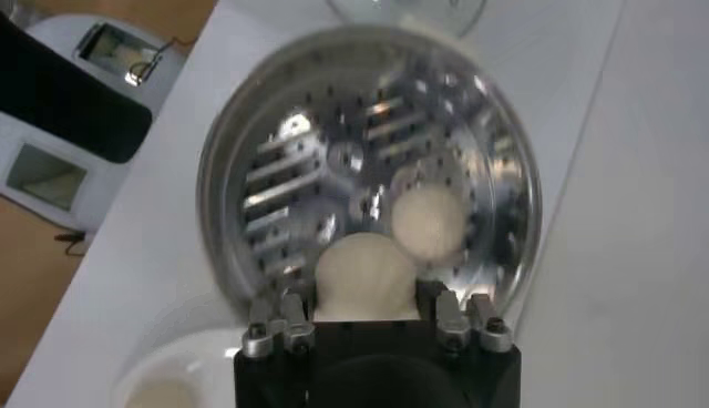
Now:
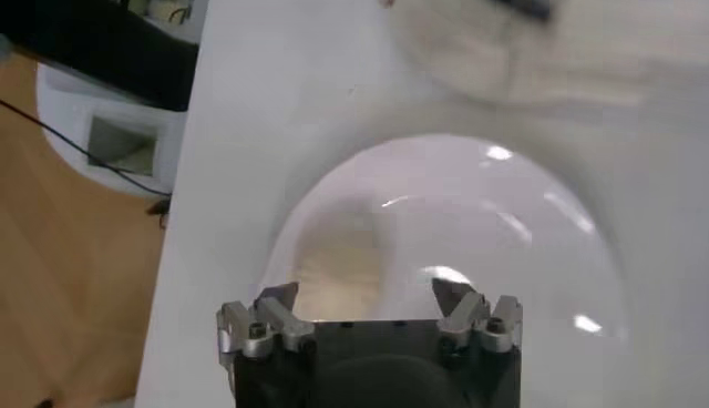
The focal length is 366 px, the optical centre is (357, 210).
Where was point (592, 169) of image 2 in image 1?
hidden
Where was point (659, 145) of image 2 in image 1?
hidden
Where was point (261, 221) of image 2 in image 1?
[120, 352]
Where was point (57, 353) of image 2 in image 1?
out of view
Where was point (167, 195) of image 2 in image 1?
[80, 232]
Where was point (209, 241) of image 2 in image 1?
[74, 359]
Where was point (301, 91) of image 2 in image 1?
[178, 261]
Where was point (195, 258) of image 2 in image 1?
[57, 371]
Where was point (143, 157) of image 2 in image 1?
[69, 184]
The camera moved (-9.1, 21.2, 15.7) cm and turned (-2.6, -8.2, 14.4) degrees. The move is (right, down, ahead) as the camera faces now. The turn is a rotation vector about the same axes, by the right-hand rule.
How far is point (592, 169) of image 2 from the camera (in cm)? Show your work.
Same point in image 1: hidden, so can't triangulate
Depth by eye: about 35.0 cm
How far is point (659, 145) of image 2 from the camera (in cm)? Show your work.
Same point in image 1: hidden, so can't triangulate
Depth by eye: about 35.1 cm
